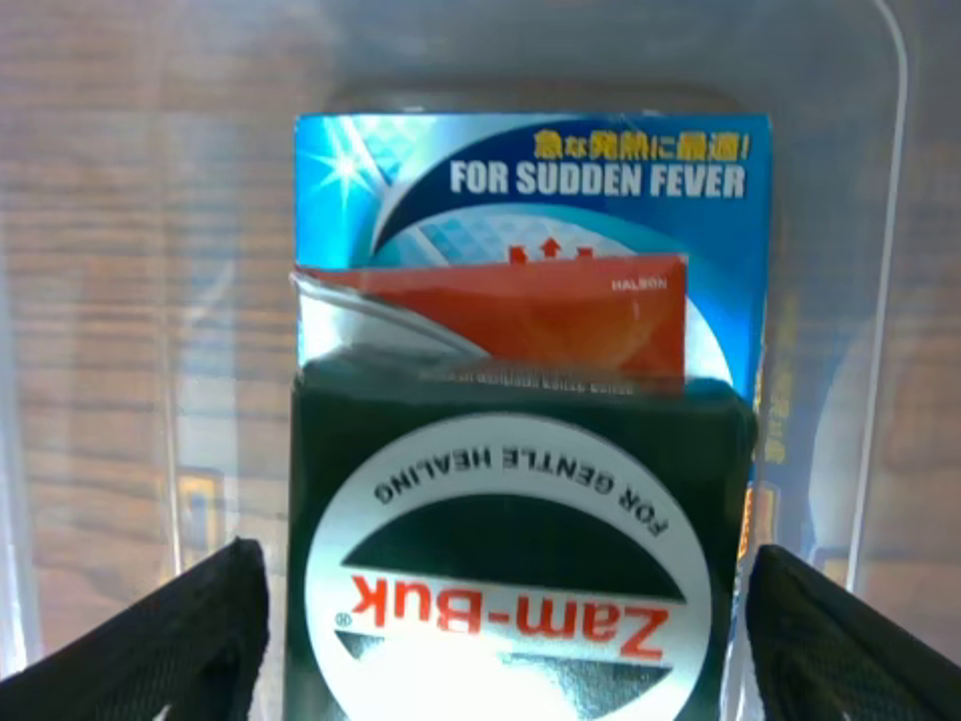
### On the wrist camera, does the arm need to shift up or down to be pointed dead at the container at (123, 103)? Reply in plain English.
Up, in the camera frame.

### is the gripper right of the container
Yep.

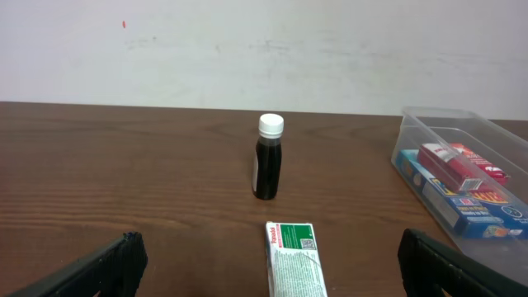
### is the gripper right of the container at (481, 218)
Nope.

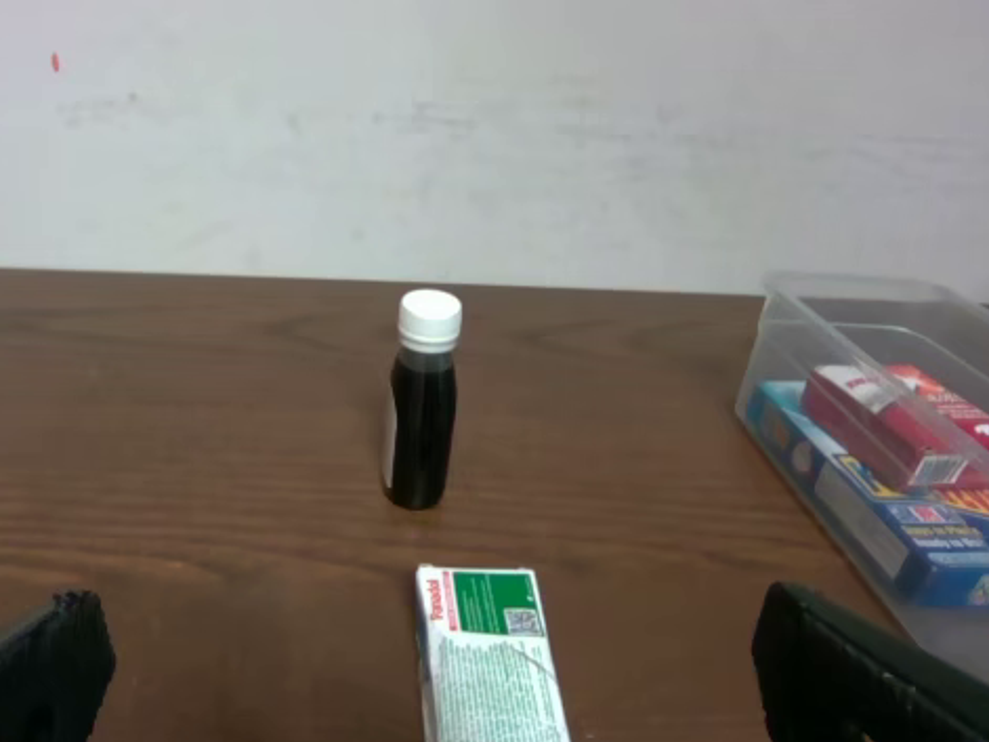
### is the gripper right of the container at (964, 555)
Nope.

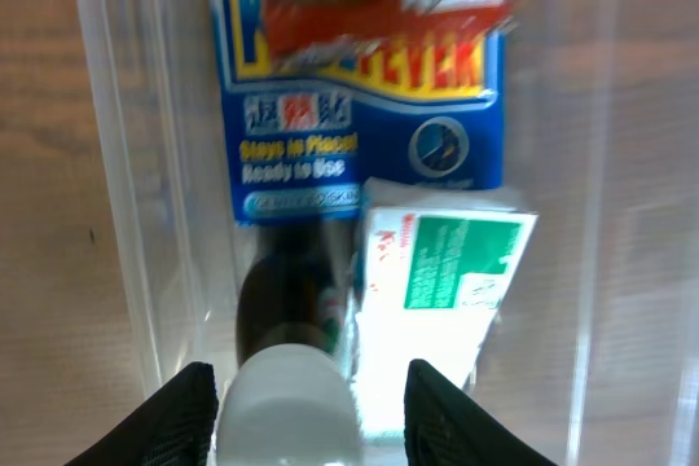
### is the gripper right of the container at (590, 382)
Nope.

